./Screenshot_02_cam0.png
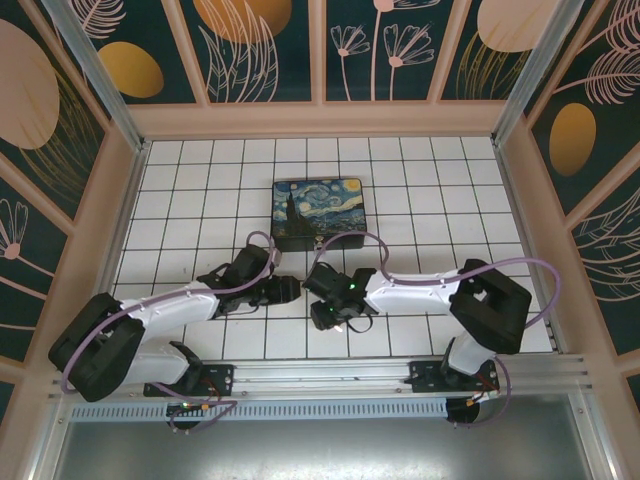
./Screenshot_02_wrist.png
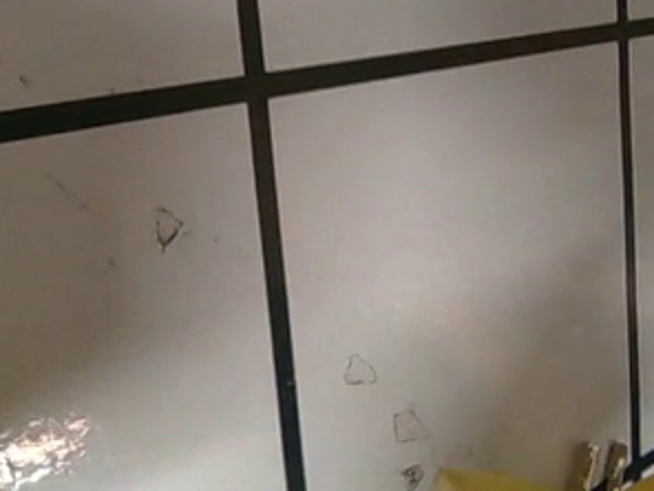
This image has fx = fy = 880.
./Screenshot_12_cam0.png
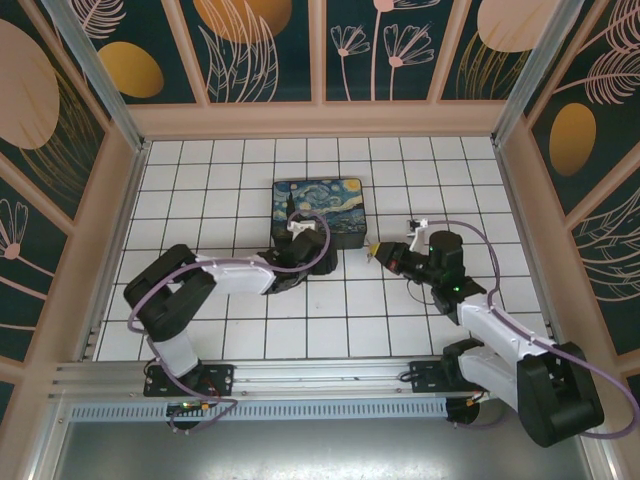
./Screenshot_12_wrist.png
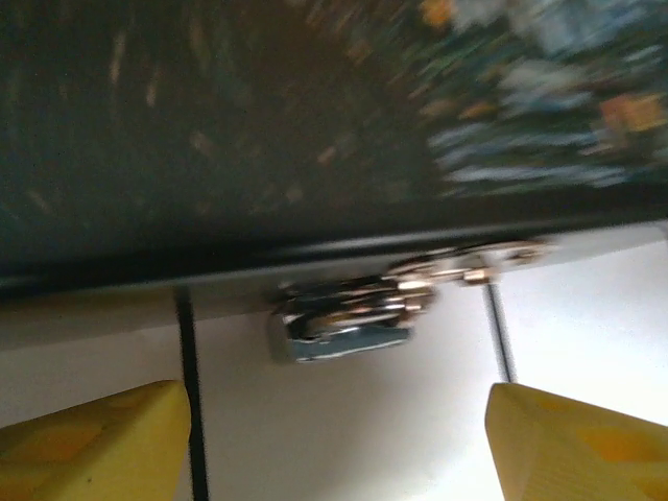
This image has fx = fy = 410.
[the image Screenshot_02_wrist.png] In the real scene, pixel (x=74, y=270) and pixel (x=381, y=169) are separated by 58 mm, point to point.
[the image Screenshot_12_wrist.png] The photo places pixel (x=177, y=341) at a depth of 110 mm.
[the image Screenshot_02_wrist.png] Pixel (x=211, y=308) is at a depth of 129 mm.
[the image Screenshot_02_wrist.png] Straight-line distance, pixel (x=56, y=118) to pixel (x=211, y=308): 37 mm.
